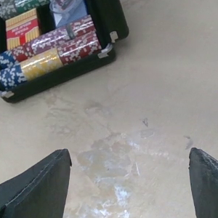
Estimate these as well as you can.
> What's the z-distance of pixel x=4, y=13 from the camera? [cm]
64.6 cm
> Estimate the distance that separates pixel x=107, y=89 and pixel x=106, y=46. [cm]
6.9 cm
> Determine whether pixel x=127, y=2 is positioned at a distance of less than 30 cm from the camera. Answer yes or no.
no
